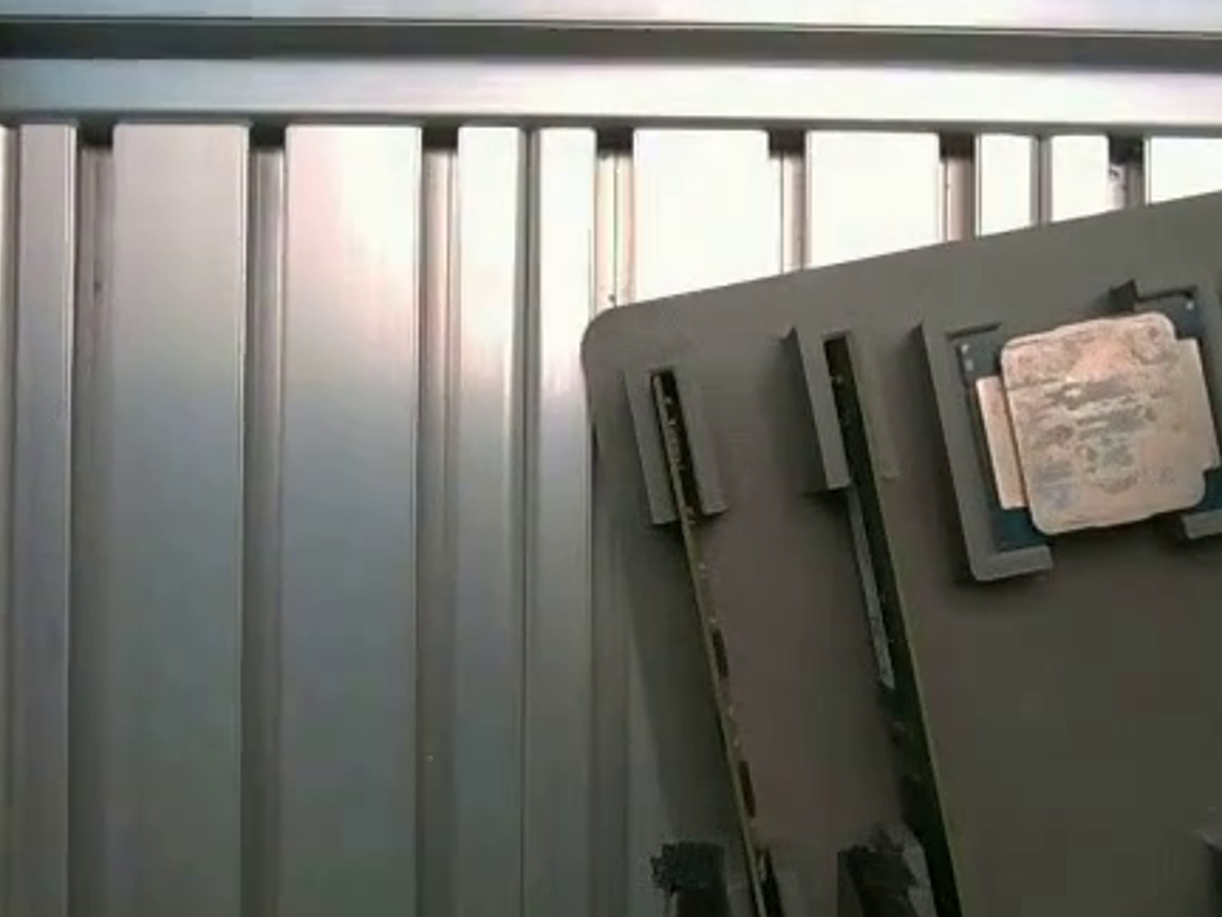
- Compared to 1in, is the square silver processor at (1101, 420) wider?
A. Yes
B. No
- A. Yes
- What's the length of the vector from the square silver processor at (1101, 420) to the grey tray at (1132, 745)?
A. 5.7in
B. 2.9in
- B. 2.9in
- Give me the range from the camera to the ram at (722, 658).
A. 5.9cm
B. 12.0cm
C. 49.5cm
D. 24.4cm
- D. 24.4cm
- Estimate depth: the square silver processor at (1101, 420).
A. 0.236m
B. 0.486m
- A. 0.236m
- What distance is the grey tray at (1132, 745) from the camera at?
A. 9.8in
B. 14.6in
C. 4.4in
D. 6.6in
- A. 9.8in
